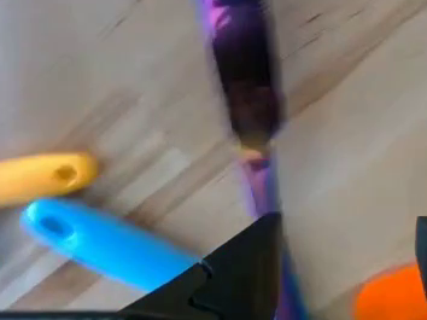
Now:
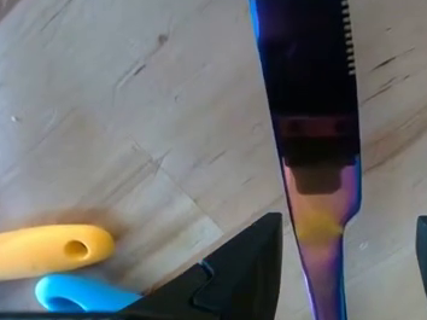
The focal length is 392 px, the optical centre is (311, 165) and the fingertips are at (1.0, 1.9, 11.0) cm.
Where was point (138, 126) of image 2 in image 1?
[118, 70]
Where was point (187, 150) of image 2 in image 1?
[159, 91]
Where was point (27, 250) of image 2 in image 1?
[21, 176]
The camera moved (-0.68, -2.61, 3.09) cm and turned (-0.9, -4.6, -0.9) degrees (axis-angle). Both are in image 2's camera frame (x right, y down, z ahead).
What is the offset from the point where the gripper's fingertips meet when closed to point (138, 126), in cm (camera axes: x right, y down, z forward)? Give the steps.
Match in image 1: (118, 70)
Lens distortion: small
Without the rotation = (118, 70) rotated by (0.9, 4.6, 0.9) degrees = (157, 64)
Disparity in y = 64 - 126 = -62 px
Pixels from centre = 64 - 165 = -101 px
Depth = (focal length · move down - pixels from centre · move ahead) / disparity = (392 · (-2.61) - (-101) · 3.09) / (-62) = (-1023.12 - (-312.09)) / (-62) = -711.03 / (-62) = 11.5 cm
Right of the camera = (x - centre x) · depth / focal length = (138 - 311) · 11.5 / 392 = -5.1 cm
Down from the camera = (y - centre y) · depth / focal length = (126 - 165) · 11.5 / 392 = -1.1 cm
From the fingertips = (right, down, depth) - fingertips = (-5.1, -1.1, 11.5) - (1.0, 1.9, 11.0) = (-6.1, -3.0, 0.5) cm
If I closed now, would that point be between the fingertips? no
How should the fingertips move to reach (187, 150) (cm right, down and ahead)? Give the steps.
Match in image 1: (159, 91)
Lens distortion: small
Without the rotation = (159, 91) rotated by (0.9, 4.6, 0.9) degrees = (195, 85)
Disparity in y = 85 - 150 = -65 px
Pixels from centre = 85 - 165 = -80 px
Depth = (focal length · move down - pixels from centre · move ahead) / disparity = (392 · (-2.61) - (-80) · 3.09) / (-65) = (-1023.12 - (-247.2)) / (-65) = -775.92 / (-65) = 11.9 cm
Right of the camera = (x - centre x) · depth / focal length = (187 - 311) · 11.9 / 392 = -3.8 cm
Down from the camera = (y - centre y) · depth / focal length = (150 - 165) · 11.9 / 392 = -0.5 cm
From the fingertips = (right, down, depth) - fingertips = (-3.8, -0.5, 11.9) - (1.0, 1.9, 11.0) = (-4.8, -2.4, 0.9) cm
If I closed now, would that point be between the fingertips? no
